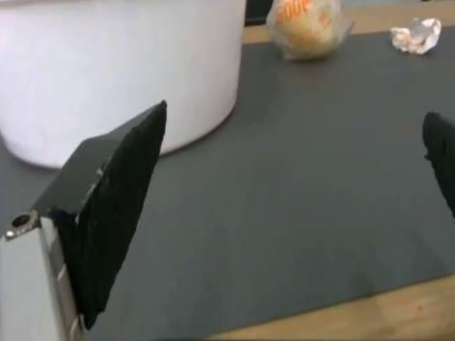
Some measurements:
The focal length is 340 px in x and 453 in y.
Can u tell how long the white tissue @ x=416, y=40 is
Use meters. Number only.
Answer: 0.058
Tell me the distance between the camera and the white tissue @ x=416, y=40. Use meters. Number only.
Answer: 0.414
